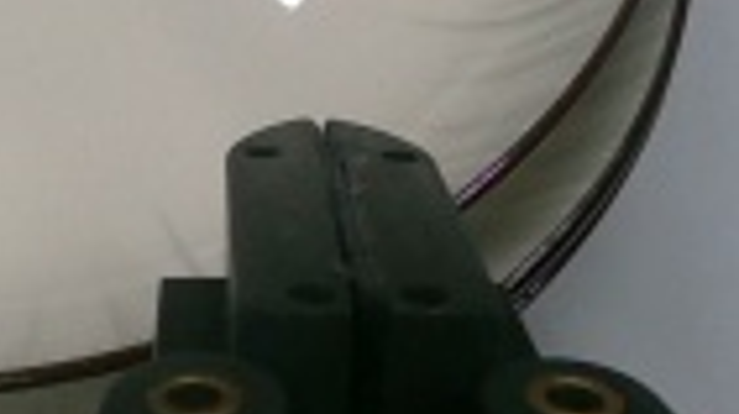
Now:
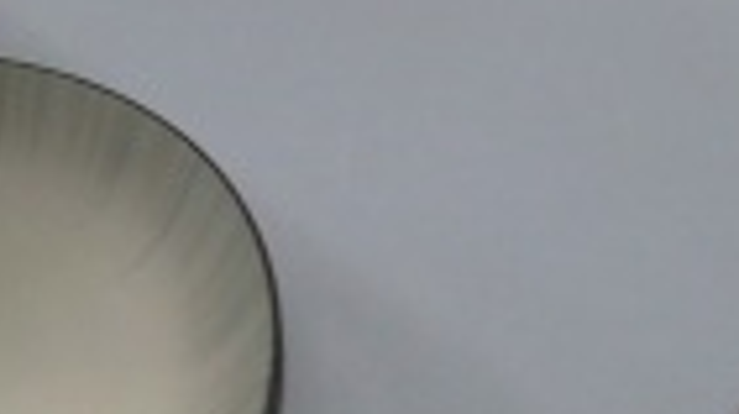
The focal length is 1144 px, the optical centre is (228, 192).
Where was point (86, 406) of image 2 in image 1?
[383, 6]
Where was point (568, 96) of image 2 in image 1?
out of view
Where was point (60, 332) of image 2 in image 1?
out of view
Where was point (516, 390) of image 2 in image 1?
out of view
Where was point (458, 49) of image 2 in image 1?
out of view
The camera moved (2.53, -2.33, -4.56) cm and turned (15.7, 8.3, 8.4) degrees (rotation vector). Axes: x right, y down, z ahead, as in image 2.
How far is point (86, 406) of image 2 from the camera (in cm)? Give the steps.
In image 1: (383, 6)
Lens distortion: small
Corrected for the turn = (383, 6) rotated by (-15.7, -8.3, -8.4) degrees = (210, 313)
Disparity in x = 210 − 86 = 124 px
Pixels from centre = 210 − 228 = -18 px
Depth = (focal length × move right − pixels from centre × move ahead) / disparity = (1144 × 2.53 − (-18) × (-4.56)) / 124 = (2894.32 − 82.08) / 124 = 2812.24 / 124 = 22.7 cm
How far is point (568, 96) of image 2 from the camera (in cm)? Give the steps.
In image 1: out of view, so can't triangulate
Estimated depth ≈ 30.9 cm
